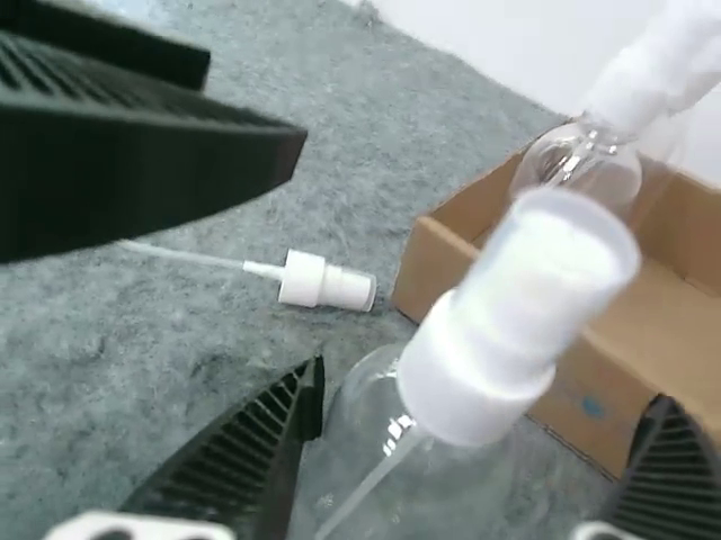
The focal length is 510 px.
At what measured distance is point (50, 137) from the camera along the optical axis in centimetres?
5.3

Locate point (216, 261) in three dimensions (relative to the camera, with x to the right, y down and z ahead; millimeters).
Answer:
(-74, -4, 243)

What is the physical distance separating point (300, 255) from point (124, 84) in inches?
6.23

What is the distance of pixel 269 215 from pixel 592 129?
16.6cm

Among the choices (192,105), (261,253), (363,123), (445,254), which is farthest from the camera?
(363,123)

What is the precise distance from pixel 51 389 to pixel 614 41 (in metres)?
0.416

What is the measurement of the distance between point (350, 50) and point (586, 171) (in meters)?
0.320

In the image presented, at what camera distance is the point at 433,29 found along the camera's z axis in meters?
0.476

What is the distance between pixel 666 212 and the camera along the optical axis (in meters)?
0.285

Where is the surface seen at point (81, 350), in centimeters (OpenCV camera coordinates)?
(-11.1, 3.1, 19.6)

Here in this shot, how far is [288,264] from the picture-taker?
0.714ft

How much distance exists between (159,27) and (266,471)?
42.8cm

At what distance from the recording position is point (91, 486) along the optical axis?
16.3 cm

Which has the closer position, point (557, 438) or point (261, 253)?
point (557, 438)

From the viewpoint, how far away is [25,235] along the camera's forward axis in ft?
0.184

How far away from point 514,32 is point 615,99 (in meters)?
0.308

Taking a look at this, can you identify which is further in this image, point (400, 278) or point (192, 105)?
point (400, 278)

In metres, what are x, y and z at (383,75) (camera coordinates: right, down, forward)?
(0.010, -0.161, 0.419)

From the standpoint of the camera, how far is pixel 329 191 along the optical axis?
299mm

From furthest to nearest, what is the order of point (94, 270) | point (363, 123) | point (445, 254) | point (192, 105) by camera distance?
point (363, 123)
point (94, 270)
point (445, 254)
point (192, 105)

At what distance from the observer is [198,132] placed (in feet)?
0.221

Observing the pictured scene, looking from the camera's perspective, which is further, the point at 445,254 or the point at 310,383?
the point at 445,254

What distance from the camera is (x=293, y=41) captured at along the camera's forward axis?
0.438 meters
